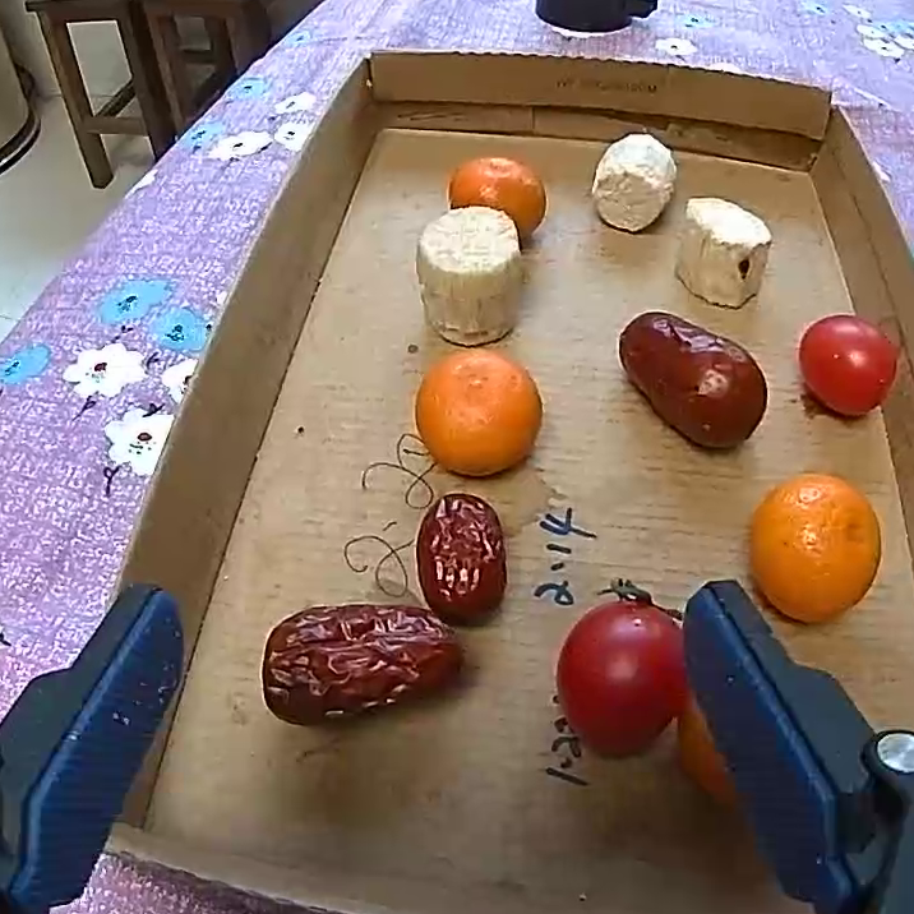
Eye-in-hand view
1. If you nudge a selection box from the tomato @ (622,684) to the orange @ (813,540) on this image using arrow keys, do you press right or left?
Right.
2. A point further along the ray from the wrinkled red date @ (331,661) past the orange @ (813,540) lies on which side of the orange @ (813,540), right or left?
Right.
3. If the frame were rotated by one half-turn, where would the wrinkled red date sit relative to the tomato @ (622,684), right or left?
Right.
